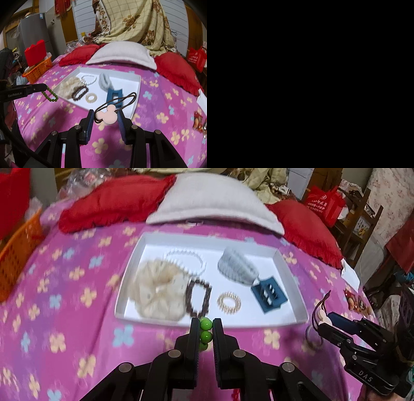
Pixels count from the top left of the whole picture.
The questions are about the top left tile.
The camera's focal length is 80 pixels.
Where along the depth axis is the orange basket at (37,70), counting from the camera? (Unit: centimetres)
46.5cm
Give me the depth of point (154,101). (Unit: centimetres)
23.8cm
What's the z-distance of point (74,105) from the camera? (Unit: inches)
10.2in
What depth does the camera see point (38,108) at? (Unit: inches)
10.7in
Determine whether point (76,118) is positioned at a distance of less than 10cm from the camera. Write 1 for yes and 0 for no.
0
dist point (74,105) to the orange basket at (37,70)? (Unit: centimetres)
53.6cm
